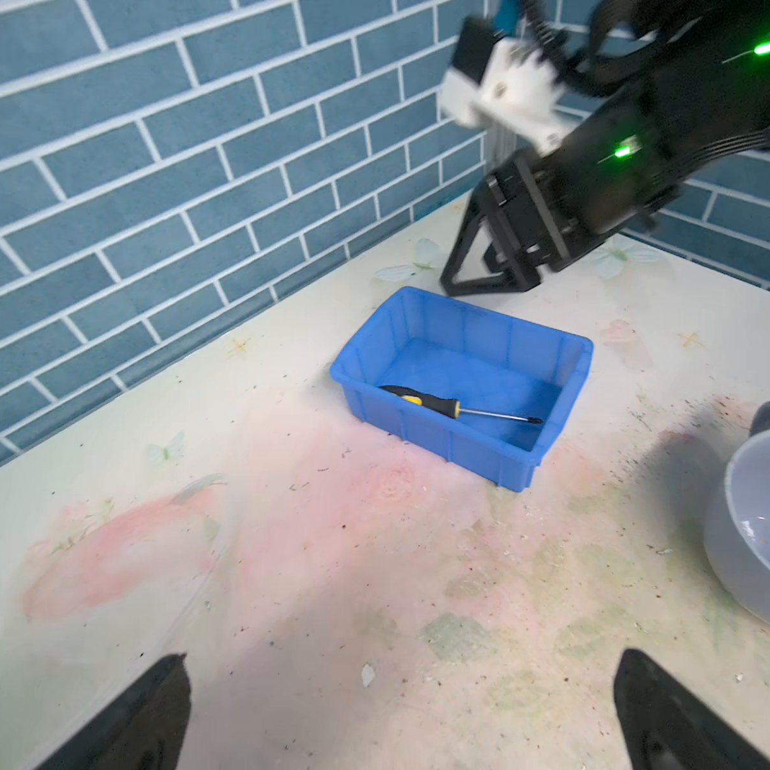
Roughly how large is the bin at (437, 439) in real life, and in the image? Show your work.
Actual size ≈ 20.0 cm
Opposite edges: (362, 326), (566, 423)
Size in pixels = √((566 − 362)² + (423 − 326)²) = 226 px
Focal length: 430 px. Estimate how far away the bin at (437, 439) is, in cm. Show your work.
Depth = focal length × actual size / size in pixels = 430 × 20.0 / 226 = 38.1 cm
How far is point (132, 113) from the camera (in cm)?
39.9
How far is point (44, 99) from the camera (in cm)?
35.9
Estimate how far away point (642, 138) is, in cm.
21.3
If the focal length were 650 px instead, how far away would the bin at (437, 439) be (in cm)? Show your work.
Depth = focal length × actual size / size in pixels = 650 × 20.0 / 226 = 57.5 cm
